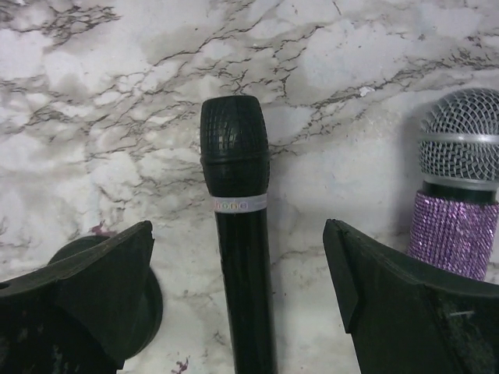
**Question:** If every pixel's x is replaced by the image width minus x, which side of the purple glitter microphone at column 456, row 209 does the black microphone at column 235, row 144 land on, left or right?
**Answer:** right

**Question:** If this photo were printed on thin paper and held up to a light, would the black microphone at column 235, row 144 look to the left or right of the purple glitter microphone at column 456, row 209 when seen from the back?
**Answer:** right

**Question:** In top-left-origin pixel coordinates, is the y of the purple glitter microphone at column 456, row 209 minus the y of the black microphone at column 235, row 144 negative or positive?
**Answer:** positive

